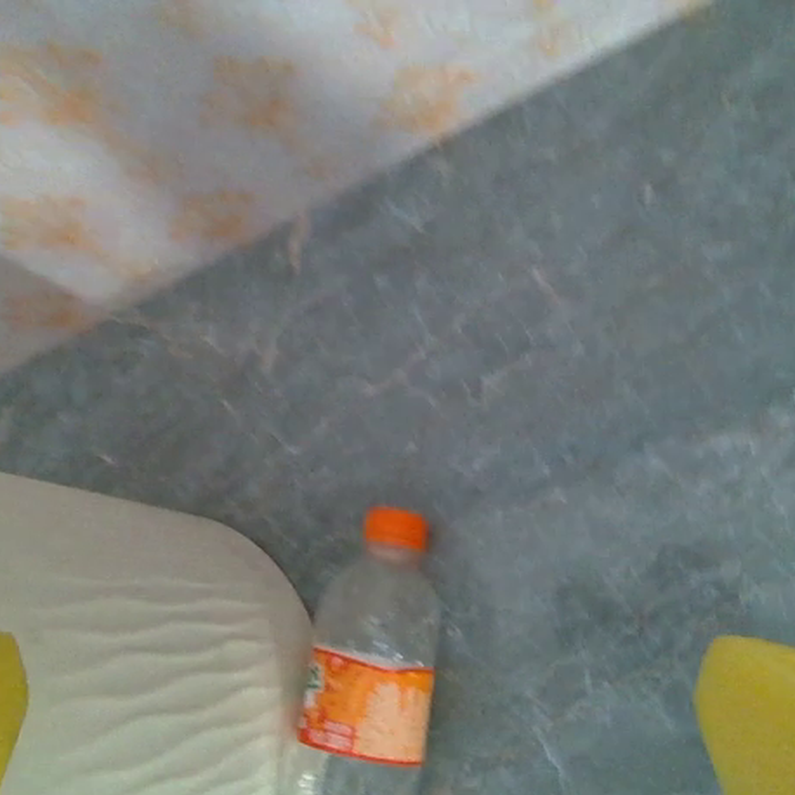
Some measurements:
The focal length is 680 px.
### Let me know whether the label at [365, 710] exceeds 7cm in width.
no

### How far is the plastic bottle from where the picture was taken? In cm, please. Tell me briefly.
About 29.1cm.

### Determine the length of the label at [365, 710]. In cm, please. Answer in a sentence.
I'd say 5.6cm.

